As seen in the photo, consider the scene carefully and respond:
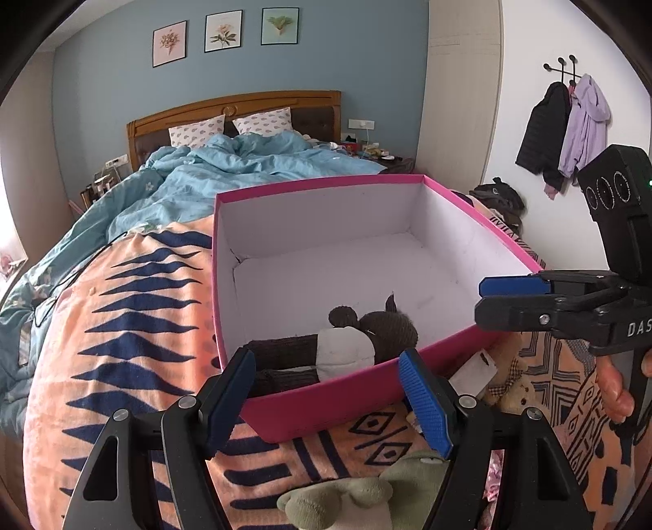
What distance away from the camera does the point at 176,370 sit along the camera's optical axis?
211 mm

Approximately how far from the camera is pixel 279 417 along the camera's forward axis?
0.128m

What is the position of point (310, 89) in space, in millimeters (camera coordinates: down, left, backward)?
(-1598, 141, -1562)

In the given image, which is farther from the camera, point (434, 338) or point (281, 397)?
point (434, 338)

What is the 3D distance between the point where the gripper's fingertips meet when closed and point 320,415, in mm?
50

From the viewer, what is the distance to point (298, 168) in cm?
97.7

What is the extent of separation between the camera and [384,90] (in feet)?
5.489

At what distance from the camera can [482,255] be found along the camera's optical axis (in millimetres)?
267

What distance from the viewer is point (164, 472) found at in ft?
0.435

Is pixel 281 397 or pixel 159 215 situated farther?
pixel 159 215

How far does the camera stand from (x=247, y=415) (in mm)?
113

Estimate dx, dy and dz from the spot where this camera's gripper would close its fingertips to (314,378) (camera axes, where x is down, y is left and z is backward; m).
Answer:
(0.022, 0.008, -0.020)

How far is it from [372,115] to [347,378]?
2.349 meters

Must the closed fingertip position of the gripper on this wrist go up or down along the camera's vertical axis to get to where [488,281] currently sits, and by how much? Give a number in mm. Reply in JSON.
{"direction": "up", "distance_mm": 39}

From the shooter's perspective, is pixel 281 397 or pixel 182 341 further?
pixel 182 341

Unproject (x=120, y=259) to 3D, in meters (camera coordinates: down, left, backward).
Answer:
(-0.053, 0.387, -0.350)

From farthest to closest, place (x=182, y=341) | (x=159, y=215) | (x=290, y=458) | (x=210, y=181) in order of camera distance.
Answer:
(x=210, y=181) > (x=159, y=215) > (x=182, y=341) > (x=290, y=458)

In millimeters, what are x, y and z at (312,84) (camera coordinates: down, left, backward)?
(-1640, 122, -1536)

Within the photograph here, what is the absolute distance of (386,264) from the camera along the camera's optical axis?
34.2cm

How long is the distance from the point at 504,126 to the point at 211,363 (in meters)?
2.035

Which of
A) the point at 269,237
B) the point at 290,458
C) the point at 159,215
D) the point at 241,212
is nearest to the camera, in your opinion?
the point at 290,458

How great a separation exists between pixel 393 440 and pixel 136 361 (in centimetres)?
26.8

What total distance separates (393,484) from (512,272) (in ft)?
0.797

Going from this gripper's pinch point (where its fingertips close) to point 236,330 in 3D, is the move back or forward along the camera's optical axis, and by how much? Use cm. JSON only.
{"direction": "forward", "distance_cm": 7.1}

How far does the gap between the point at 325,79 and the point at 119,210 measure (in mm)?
1789

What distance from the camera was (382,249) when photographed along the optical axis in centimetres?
36.8

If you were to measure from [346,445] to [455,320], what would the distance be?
189 mm
